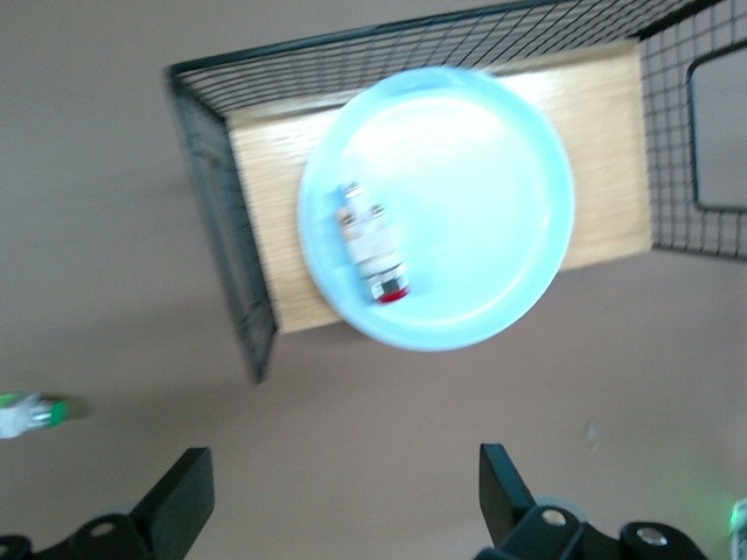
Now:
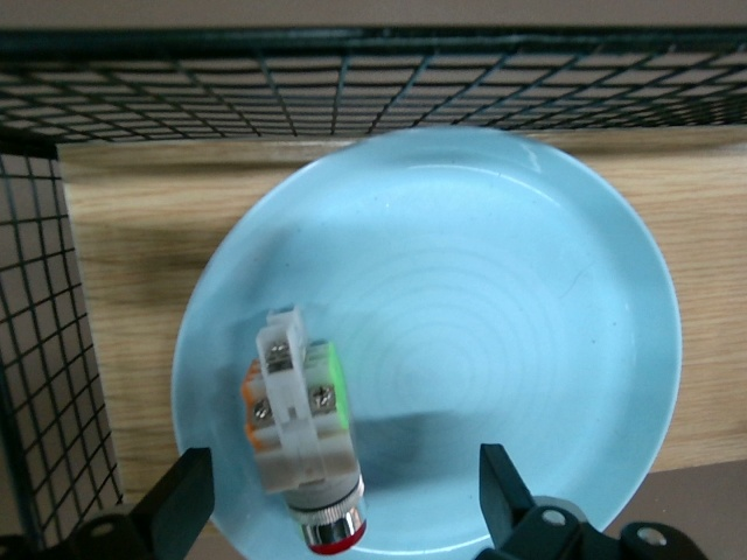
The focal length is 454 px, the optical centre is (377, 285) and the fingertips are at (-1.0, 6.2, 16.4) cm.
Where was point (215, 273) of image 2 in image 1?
[314, 162]
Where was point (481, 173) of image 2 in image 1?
[445, 92]
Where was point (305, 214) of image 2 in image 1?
[353, 127]
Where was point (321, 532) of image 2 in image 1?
[383, 286]
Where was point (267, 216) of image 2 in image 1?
[336, 130]
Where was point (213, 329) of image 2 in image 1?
[315, 197]
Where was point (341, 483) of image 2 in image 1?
[392, 257]
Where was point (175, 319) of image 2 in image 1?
[292, 196]
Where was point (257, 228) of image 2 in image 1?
[331, 136]
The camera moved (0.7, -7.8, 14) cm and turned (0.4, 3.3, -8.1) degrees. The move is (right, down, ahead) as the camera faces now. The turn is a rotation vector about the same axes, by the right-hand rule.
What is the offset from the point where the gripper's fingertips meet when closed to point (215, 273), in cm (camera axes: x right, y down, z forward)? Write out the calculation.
Same point in image 1: (314, 162)
Lens distortion: small
Corrected for the turn = (314, 162) rotated by (-0.4, -3.3, 8.1) degrees = (305, 155)
Shift in y = 155 − 273 = -118 px
Pixels from centre = 155 − 285 = -130 px
Depth = (focal length × move down − pixels from centre × move ahead) / shift = (454 × (-7.8) − (-130) × 14) / (-118) = (-3541.2 − (-1820)) / (-118) = -1721.2 / (-118) = 14.6 cm
Right of the camera = (x − centre x) × depth / focal length = (215 − 377) × 14.6 / 454 = -5.2 cm
Down from the camera = (y − centre y) × depth / focal length = (273 − 285) × 14.6 / 454 = -0.4 cm
From the fingertips = (right, down, depth) − fingertips = (-5.2, -0.4, 14.6) − (-1.0, 6.2, 16.4) = (-4.2, -6.6, -1.8) cm
Would closing now pinch that exact spot? no
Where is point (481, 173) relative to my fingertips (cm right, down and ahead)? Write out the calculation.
Same point in image 1: (445, 92)
Lens distortion: small
Corrected for the turn = (445, 92) rotated by (-0.4, -3.3, 8.1) degrees = (444, 107)
Shift in y = 107 − 173 = -66 px
Pixels from centre = 107 − 285 = -178 px
Depth = (focal length × move down − pixels from centre × move ahead) / shift = (454 × (-7.8) − (-178) × 14) / (-66) = (-3541.2 − (-2492)) / (-66) = -1049.2 / (-66) = 15.9 cm
Right of the camera = (x − centre x) × depth / focal length = (481 − 377) × 15.9 / 454 = 3.6 cm
Down from the camera = (y − centre y) × depth / focal length = (173 − 285) × 15.9 / 454 = -3.9 cm
From the fingertips = (right, down, depth) − fingertips = (3.6, -3.9, 15.9) − (-1.0, 6.2, 16.4) = (4.6, -10.1, -0.5) cm
Would closing now pinch that exact spot? no
